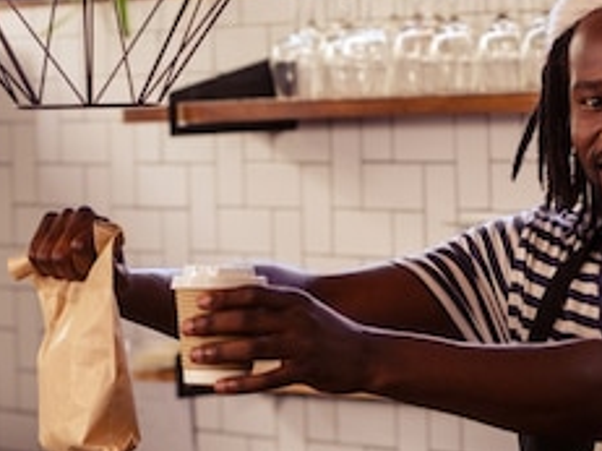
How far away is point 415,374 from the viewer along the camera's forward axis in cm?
274

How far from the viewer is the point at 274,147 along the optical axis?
226 inches

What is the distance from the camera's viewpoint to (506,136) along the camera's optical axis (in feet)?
17.2

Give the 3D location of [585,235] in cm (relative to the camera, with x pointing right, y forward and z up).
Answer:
(35, 328, -1)

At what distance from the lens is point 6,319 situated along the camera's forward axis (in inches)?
252

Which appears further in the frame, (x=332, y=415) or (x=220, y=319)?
(x=332, y=415)

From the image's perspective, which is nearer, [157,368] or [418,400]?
[418,400]

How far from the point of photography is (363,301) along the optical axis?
11.4ft

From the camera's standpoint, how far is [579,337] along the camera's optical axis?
10.5 ft

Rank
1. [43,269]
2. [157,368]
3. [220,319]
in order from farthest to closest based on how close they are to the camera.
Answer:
[157,368] → [43,269] → [220,319]

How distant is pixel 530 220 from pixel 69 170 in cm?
296

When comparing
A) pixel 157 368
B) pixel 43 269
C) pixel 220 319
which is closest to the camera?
pixel 220 319

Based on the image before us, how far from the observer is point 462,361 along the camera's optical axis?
9.12ft

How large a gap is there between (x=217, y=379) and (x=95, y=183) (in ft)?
11.8

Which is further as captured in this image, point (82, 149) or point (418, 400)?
point (82, 149)

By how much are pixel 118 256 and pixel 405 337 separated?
533 millimetres

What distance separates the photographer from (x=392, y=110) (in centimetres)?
509

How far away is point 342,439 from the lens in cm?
565

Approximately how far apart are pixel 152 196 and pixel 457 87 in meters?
1.21

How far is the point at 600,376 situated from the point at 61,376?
616 mm

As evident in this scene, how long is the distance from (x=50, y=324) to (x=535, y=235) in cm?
66

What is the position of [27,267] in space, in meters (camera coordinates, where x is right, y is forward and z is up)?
(-0.32, 3.11, -0.05)

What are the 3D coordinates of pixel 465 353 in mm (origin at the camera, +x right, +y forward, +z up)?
(172, 2792, -134)
